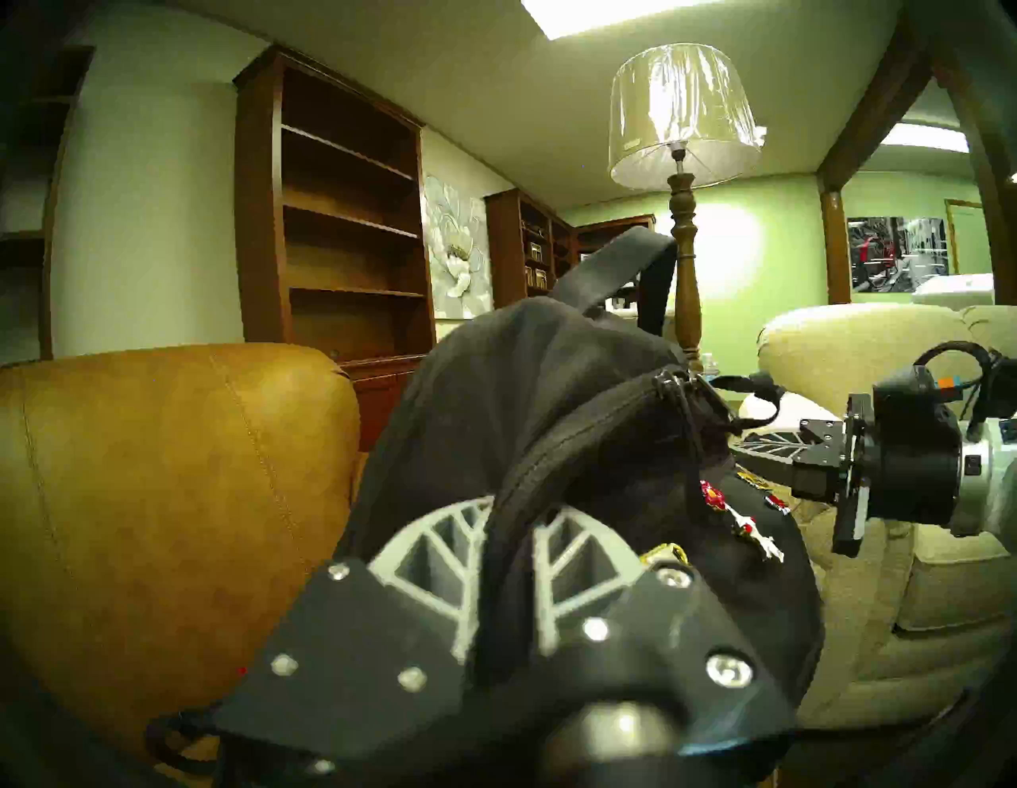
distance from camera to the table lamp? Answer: 74.1 cm
